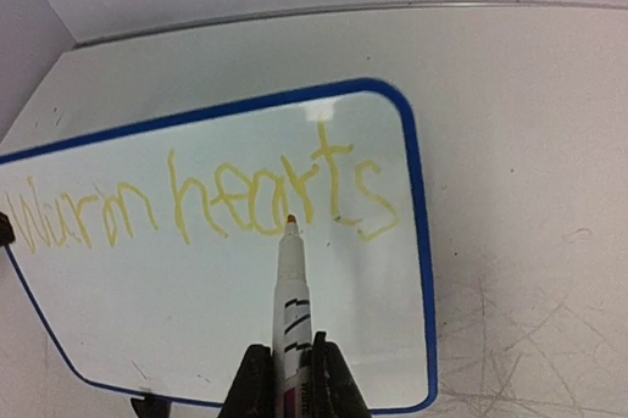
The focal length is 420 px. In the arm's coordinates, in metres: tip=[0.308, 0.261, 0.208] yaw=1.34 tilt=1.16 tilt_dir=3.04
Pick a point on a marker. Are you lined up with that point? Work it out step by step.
Marker: at (292, 329)
Where the gripper would land, going straight down: (376, 403)
Offset right in the picture ≈ -0.001 m
Offset up in the picture ≈ 0.007 m
Picture right, in the arm's axes = (cos(yaw), sin(yaw)) = (cos(1.34), sin(1.34)) = (0.229, 0.973)
Picture up, in the arm's axes = (-sin(yaw), cos(yaw)) = (-0.973, 0.229)
Move = offset right × picture right + offset up × picture up = -0.001 × (0.229, 0.973) + 0.007 × (-0.973, 0.229) = (-0.007, 0.001) m
Goal = tip + move = (0.308, 0.261) + (-0.007, 0.001) = (0.301, 0.262) m
Length of the move = √((-0.007)² + 0.001²) = 0.007 m
Lined up (within 0.02 m)? 0.007 < 0.02, so yes
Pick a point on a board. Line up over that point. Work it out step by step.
Board: at (148, 222)
Where the gripper would land, going straight down: (376, 403)
Offset right in the picture ≈ -0.106 m
Offset up in the picture ≈ 0.091 m
Picture right, in the arm's axes = (cos(yaw), sin(yaw)) = (cos(1.34), sin(1.34)) = (0.229, 0.973)
Picture up, in the arm's axes = (-sin(yaw), cos(yaw)) = (-0.973, 0.229)
Move = offset right × picture right + offset up × picture up = -0.106 × (0.229, 0.973) + 0.091 × (-0.973, 0.229) = (-0.113, -0.082) m
Goal = tip + move = (0.308, 0.261) + (-0.113, -0.082) = (0.195, 0.179) m
Length of the move = √((-0.113)² + (-0.082)²) = 0.140 m
Lined up before moving (within 0.02 m)? 0.140 ≥ 0.02, so no
